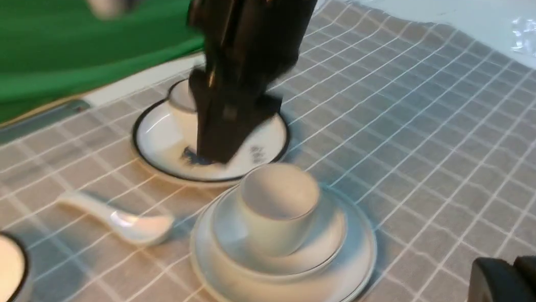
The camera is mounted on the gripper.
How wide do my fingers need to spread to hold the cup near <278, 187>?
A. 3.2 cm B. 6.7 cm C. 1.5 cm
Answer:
B
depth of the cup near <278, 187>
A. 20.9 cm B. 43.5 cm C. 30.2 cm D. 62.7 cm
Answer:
B
